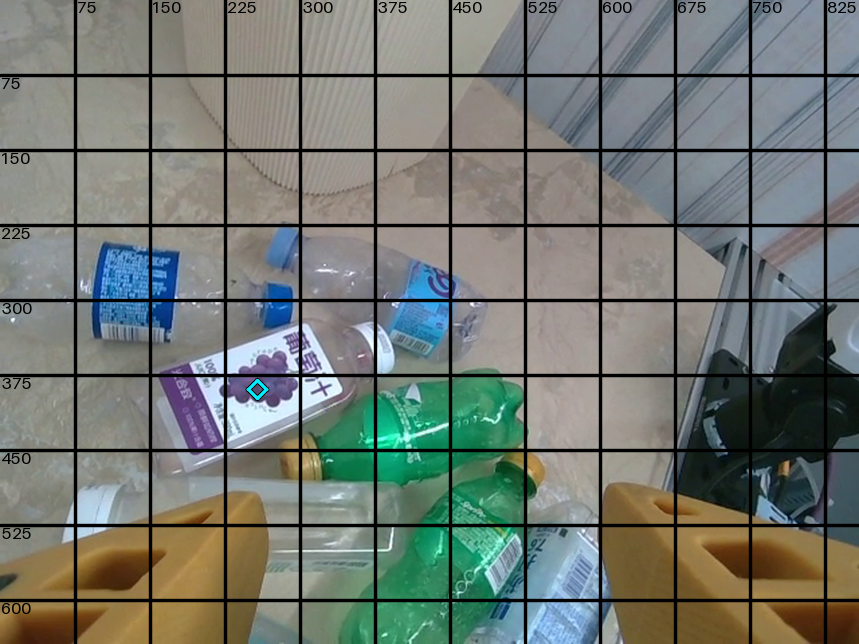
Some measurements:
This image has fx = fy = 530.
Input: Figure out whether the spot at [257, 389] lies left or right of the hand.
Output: Should be left.
